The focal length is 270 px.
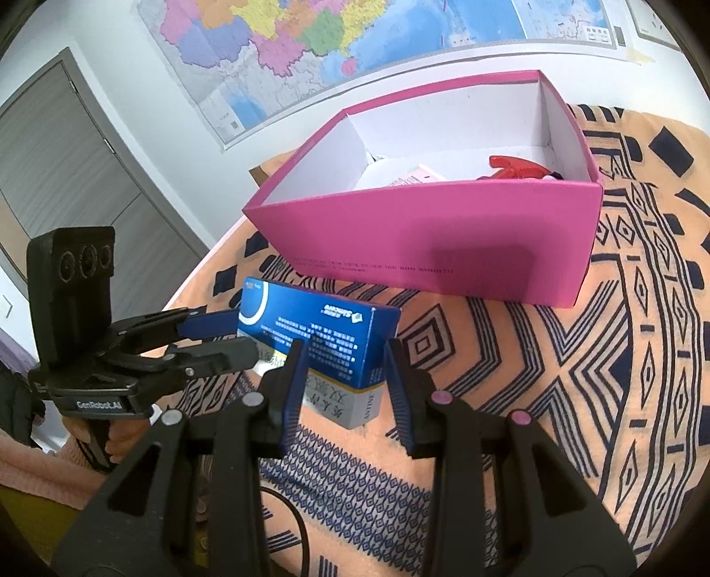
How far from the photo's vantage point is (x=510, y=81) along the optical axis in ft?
0.677

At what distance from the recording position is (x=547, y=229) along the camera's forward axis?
0.112m

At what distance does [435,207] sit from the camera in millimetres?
143

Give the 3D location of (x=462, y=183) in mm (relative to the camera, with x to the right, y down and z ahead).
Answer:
(59, -48, 122)

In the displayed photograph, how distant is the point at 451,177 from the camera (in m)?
0.295

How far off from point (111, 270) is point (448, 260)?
0.828 feet

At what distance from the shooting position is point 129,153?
953 mm

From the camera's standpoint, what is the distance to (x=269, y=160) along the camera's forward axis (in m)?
0.575

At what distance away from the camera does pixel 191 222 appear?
4.248 ft

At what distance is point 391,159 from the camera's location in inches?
15.36

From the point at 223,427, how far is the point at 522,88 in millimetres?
378

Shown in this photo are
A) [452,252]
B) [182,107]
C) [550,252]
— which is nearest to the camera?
[550,252]

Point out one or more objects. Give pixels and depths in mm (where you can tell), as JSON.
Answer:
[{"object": "pink box", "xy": [443, 239], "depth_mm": 161}, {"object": "grey door", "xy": [66, 155]}]

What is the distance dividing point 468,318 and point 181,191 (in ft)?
4.571

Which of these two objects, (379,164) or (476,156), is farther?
(379,164)

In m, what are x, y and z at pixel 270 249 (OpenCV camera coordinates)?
(-0.111, -0.044, 0.399)

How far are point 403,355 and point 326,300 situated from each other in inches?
1.80

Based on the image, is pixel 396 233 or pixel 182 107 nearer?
pixel 396 233
